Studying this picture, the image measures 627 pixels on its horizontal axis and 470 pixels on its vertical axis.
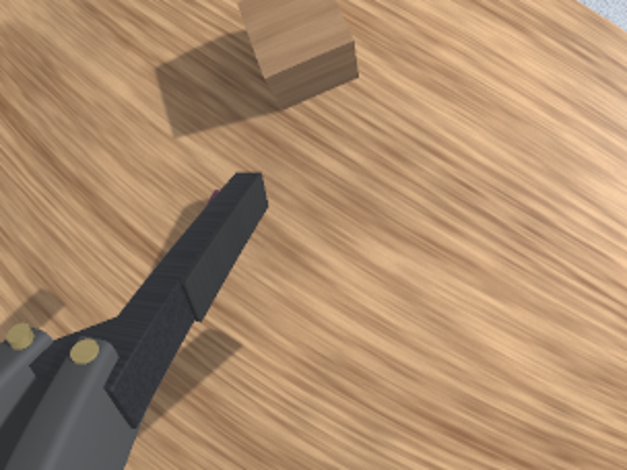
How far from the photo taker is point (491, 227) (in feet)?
0.611

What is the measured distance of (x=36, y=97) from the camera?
22.3 centimetres

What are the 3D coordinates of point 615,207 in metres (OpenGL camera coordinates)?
(0.124, 0.008, -0.178)

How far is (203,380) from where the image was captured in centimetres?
19.9

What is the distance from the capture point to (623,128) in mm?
180

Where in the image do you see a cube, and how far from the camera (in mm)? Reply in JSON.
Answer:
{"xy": [300, 40], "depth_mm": 168}

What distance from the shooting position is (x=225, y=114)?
0.676 feet

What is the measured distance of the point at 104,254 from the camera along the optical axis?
0.688 feet

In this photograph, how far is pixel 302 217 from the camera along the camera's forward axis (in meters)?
0.198

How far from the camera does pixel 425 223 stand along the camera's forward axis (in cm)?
19.0
